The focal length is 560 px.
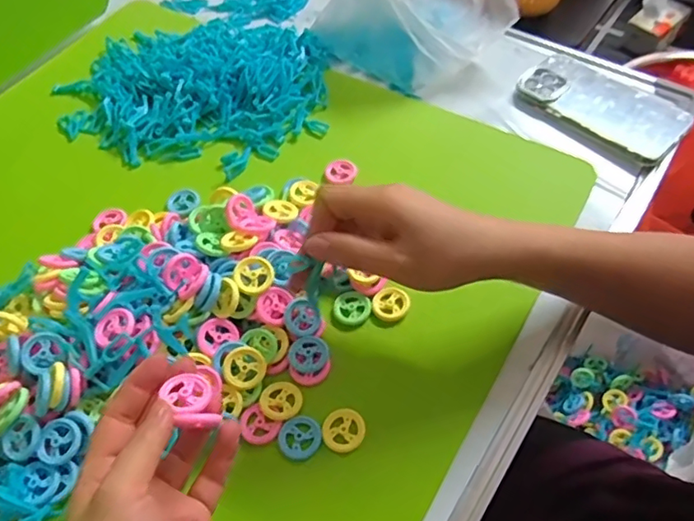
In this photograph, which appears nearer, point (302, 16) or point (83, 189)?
point (83, 189)

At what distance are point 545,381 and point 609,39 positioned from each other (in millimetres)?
1207

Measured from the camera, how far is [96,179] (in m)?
0.56

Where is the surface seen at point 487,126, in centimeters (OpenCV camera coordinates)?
(13.9, -13.2, 54.9)

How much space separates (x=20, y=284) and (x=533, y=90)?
0.49 metres

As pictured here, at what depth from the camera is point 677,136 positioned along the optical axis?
1.655 ft

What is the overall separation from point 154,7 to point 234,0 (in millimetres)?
93

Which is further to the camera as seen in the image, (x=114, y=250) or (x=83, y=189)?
(x=83, y=189)

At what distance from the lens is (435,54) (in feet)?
1.85

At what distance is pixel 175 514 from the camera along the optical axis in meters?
0.33

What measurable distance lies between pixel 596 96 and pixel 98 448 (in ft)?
1.71

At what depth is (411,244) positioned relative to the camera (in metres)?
0.34

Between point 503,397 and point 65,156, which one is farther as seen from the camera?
point 65,156

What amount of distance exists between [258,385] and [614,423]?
0.49m

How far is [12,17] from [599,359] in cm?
83.7

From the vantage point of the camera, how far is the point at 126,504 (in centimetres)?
28.3

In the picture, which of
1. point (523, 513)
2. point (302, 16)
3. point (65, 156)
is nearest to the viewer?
point (523, 513)

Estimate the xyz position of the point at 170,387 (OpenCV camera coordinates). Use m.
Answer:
(-0.105, 0.076, 0.346)

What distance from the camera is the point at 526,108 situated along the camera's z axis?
0.56m

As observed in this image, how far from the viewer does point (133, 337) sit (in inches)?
15.99

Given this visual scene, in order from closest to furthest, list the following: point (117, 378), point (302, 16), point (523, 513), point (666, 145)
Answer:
point (117, 378) < point (523, 513) < point (666, 145) < point (302, 16)

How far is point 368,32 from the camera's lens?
22.90 inches

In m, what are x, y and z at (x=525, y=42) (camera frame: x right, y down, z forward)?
(0.196, -0.239, 0.607)
